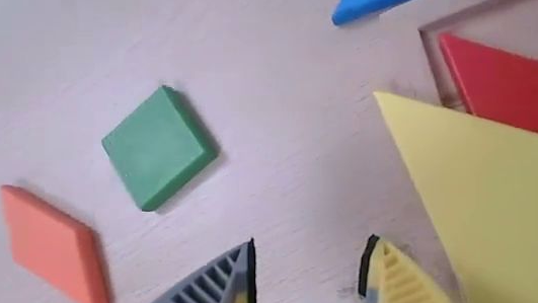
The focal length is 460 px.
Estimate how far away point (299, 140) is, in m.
0.165
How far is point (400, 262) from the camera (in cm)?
11.6
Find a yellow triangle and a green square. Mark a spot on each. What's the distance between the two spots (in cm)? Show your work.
Yellow triangle: pixel (501, 214), depth: about 13.7 cm
Green square: pixel (158, 146), depth: about 17.6 cm
Difference across the image: about 11.4 cm
Depth difference = 17.6 - 13.7 = 3.9 cm
Distance = sqrt(difference across the image^2 + depth difference^2) = sqrt(11.4^2 + 3.9^2) = 12.0 cm
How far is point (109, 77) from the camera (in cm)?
19.9
